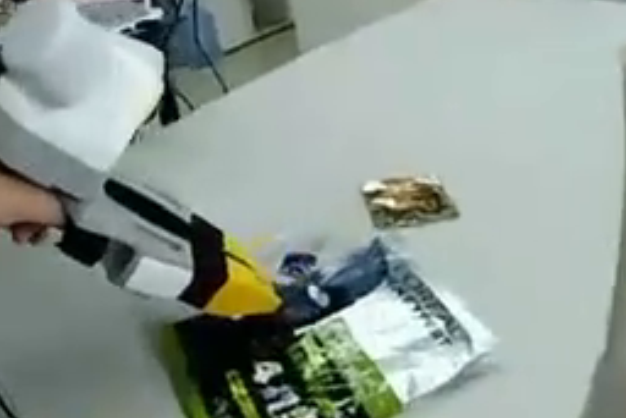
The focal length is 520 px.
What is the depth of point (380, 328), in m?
0.265
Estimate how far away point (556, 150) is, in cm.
38.6
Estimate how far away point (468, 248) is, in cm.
31.2
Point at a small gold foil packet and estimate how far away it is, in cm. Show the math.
Location: (407, 201)
Endpoints: (368, 204), (449, 197)
Apparent span = √((449 − 368)² + (204 − 197)²) = 81 px
Real span ≈ 6.2 cm
Depth = focal length × real span ÷ apparent span = 520 × 6.2 ÷ 81 = 39.8 cm
